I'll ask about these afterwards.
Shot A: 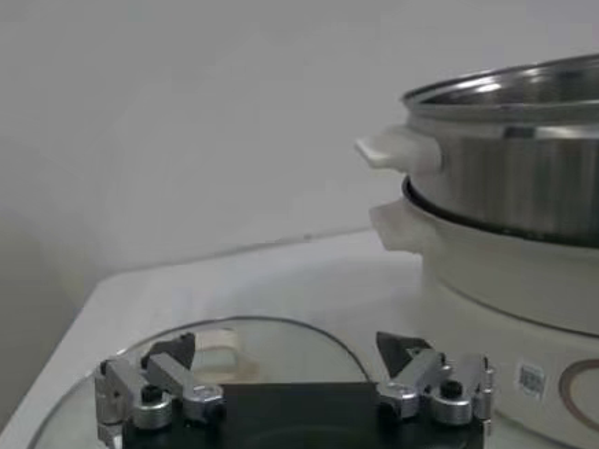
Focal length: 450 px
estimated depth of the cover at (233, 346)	34.2 centimetres
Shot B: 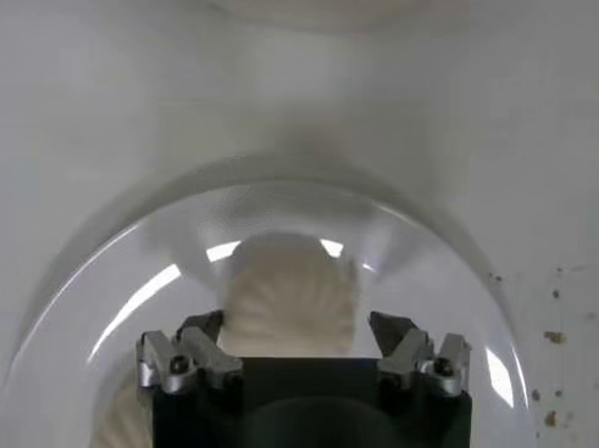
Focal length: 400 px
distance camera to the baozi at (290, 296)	23.8 centimetres
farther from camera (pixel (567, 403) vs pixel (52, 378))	pixel (567, 403)
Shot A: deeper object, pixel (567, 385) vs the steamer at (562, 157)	pixel (567, 385)
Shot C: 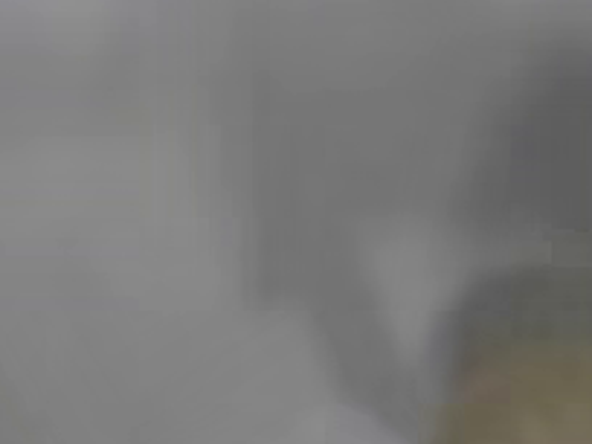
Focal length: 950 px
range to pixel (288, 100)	24.6 centimetres
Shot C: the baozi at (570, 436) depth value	22.8 centimetres
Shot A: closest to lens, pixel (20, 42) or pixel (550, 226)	pixel (550, 226)
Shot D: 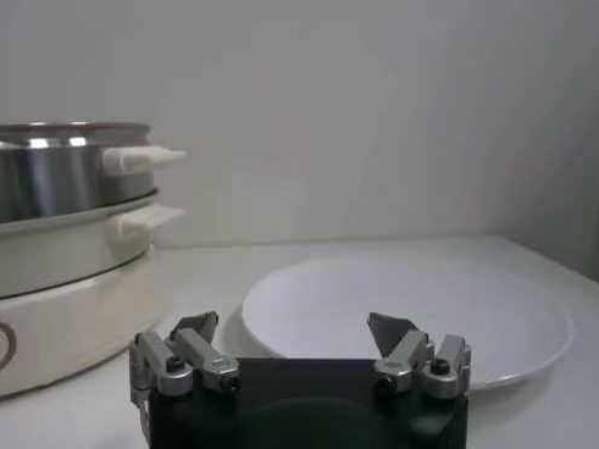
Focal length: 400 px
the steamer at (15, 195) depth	28.9 centimetres
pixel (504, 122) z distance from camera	73.7 centimetres
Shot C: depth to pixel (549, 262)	24.1 centimetres
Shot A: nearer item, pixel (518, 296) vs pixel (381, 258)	pixel (518, 296)
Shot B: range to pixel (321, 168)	25.7 centimetres
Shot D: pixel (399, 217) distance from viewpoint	77.4 centimetres
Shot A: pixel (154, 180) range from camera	63.7 centimetres
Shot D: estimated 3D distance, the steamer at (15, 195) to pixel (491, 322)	44.6 centimetres
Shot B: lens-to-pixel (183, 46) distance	24.4 centimetres
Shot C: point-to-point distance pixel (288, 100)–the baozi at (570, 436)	11.0 centimetres
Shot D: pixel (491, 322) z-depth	41.6 centimetres
